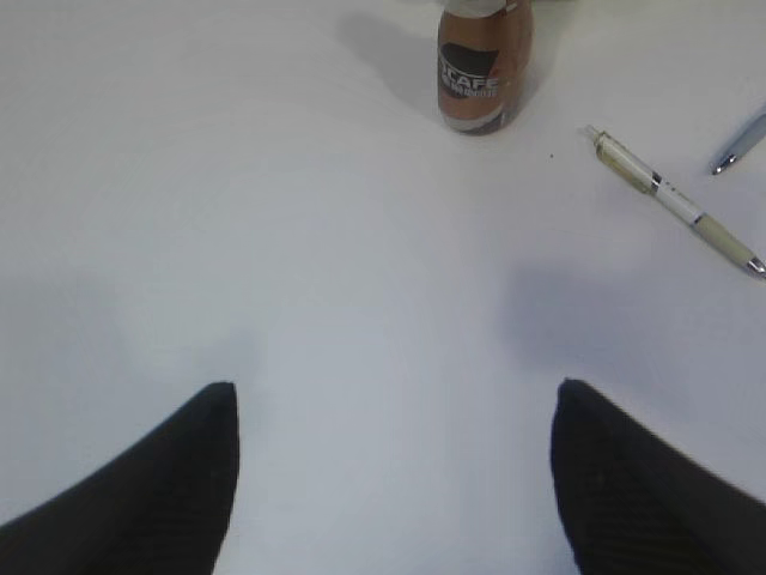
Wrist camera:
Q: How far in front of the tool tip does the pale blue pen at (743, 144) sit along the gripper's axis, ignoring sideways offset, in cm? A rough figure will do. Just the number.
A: 30
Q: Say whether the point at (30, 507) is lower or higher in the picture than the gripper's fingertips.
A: Lower
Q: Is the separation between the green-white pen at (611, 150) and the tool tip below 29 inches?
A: Yes
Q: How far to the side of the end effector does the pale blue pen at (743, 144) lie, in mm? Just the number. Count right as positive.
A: 234
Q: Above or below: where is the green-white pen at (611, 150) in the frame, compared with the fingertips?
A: Above
